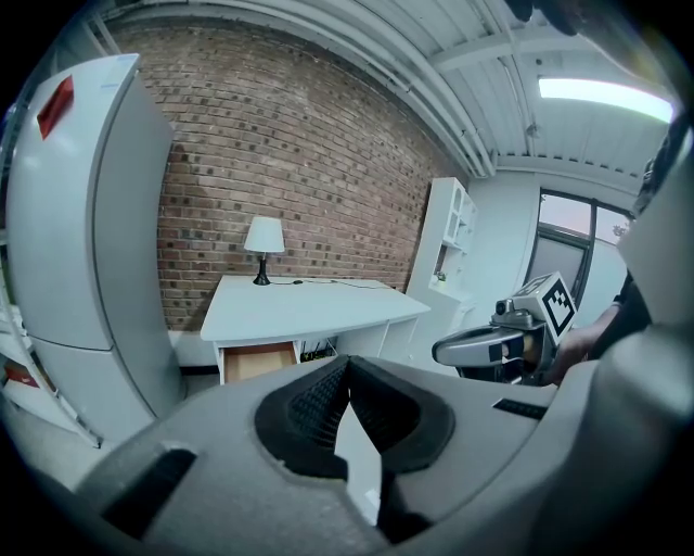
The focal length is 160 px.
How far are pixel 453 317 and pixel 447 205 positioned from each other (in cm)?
112.5

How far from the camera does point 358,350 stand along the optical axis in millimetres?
1135

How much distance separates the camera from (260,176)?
2.701 feet

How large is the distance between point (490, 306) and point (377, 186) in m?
2.31

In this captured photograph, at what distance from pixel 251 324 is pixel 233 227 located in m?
0.64

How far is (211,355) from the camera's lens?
885 millimetres

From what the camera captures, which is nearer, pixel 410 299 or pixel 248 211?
pixel 248 211

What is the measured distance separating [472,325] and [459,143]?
257.2 centimetres

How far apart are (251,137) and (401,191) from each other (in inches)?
52.57

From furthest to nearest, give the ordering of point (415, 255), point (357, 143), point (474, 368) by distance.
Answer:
point (415, 255)
point (357, 143)
point (474, 368)

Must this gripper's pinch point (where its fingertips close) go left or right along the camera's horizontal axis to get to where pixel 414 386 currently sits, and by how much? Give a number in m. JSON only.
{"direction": "right", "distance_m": 0.021}

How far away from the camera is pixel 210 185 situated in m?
0.69

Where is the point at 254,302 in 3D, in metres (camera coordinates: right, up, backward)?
(-0.416, -0.125, -0.670)

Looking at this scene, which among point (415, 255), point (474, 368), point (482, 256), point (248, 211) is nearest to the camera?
point (474, 368)

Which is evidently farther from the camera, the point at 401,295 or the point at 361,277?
the point at 361,277

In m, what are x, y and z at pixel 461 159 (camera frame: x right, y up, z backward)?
(1.704, 1.728, -1.855)

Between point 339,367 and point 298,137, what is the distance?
1249 millimetres

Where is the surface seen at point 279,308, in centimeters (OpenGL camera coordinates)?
(-29.4, -14.9, -67.0)

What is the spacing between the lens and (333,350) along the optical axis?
1.37 metres

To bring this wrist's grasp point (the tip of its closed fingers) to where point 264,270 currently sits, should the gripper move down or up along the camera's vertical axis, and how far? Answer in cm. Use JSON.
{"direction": "up", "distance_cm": 7.4}

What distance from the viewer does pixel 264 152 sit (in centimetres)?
78.2

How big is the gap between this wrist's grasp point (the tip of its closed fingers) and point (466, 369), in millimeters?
158

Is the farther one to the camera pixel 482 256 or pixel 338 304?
pixel 482 256

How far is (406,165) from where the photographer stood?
4.603ft

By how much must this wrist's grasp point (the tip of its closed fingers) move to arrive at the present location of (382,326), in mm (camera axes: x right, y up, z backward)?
(202, -260, -843)

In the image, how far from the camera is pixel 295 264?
111.7cm

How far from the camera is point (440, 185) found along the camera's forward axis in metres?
1.52
